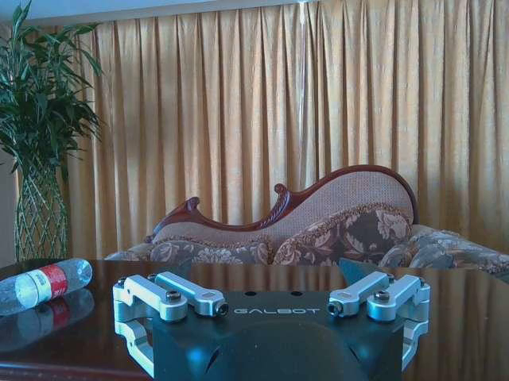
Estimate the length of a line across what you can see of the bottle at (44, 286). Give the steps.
Actual span ~ 6.1 cm
Endpoints: (39, 268), (49, 300)
Span in pixels = sqrt((49 - 39)**2 + (300 - 268)**2) = 34 px
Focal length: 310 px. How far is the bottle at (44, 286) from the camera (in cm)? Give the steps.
Distance from the camera = focal length * actual span / span in pixels = 310 * 6.1 / 34 = 55.6 cm
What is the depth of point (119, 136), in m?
2.657
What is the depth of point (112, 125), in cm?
265.8
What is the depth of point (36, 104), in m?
1.917
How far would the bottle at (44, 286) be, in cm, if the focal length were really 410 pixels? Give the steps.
Distance from the camera = focal length * actual span / span in pixels = 410 * 6.1 / 34 = 73.6 cm
